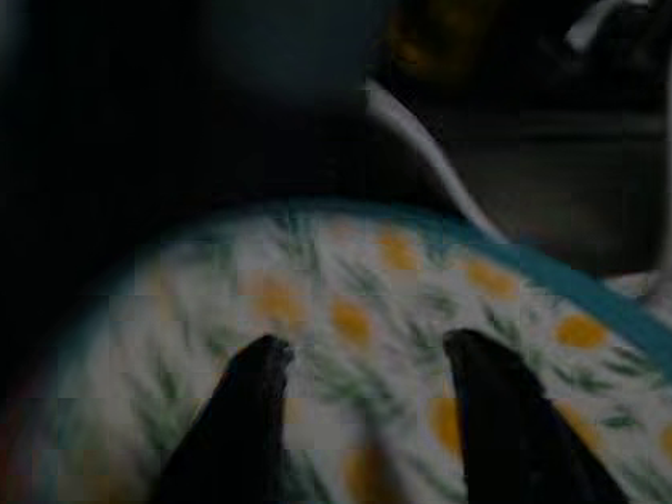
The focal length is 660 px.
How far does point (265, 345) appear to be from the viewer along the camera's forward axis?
0.329ft

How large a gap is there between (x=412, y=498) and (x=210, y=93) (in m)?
0.24

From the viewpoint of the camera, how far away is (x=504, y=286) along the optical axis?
22.1 cm

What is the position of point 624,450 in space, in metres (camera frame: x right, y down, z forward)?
(0.082, 0.056, 0.185)

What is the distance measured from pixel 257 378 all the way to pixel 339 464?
68 millimetres

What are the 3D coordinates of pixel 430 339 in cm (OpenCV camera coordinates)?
(2.8, 2.6, 19.4)

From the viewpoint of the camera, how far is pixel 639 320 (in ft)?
0.74

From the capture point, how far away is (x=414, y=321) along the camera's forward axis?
19.7 centimetres

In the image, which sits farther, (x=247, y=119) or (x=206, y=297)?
(x=247, y=119)

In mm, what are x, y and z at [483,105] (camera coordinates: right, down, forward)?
(105, -104, 468)

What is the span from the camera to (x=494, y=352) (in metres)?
0.10

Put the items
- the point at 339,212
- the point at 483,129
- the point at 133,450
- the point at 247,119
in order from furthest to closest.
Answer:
the point at 483,129 > the point at 247,119 > the point at 339,212 > the point at 133,450

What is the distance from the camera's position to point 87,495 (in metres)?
0.12

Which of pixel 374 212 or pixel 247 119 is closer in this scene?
pixel 374 212

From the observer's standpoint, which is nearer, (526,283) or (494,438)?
(494,438)

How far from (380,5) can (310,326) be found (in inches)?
8.79

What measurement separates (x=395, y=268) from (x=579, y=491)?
0.464 feet

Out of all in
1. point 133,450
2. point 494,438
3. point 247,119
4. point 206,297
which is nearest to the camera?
point 494,438

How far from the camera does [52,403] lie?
135mm

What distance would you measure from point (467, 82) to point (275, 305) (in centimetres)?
34.4

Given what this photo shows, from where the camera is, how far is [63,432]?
131 mm

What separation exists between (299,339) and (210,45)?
227mm

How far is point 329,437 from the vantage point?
0.15 m
